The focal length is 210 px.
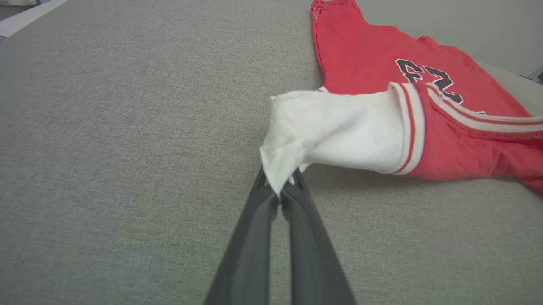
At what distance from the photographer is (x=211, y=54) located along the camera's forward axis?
229mm

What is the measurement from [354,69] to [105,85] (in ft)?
0.87

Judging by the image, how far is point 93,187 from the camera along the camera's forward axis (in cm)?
13.8

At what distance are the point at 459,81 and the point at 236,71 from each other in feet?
1.11

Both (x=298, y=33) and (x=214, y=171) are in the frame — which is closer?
(x=214, y=171)

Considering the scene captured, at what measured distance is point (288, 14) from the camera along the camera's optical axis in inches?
12.87

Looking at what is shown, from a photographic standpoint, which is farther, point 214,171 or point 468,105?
point 468,105

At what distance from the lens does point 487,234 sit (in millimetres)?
175

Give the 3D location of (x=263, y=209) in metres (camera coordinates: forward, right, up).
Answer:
(0.070, -0.002, -0.022)

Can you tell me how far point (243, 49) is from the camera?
0.800 ft

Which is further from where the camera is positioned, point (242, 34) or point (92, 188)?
point (242, 34)

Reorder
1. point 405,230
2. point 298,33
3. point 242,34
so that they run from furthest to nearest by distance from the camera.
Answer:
point 298,33 → point 242,34 → point 405,230

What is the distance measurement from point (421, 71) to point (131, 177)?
373 millimetres

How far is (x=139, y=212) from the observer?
0.447ft

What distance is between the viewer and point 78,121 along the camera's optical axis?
6.26 inches

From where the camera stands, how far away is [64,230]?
12.4 cm

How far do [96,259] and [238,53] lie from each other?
0.731 feet

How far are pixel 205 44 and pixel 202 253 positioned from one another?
0.22 meters

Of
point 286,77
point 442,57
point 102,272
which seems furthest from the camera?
point 442,57

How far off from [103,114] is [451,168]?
0.988 ft

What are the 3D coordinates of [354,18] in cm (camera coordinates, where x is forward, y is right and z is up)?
(35.4, 14.6, 22.2)

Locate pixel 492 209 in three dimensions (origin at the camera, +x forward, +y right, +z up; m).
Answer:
(0.188, 0.213, -0.062)

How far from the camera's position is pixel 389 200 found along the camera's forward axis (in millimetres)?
173
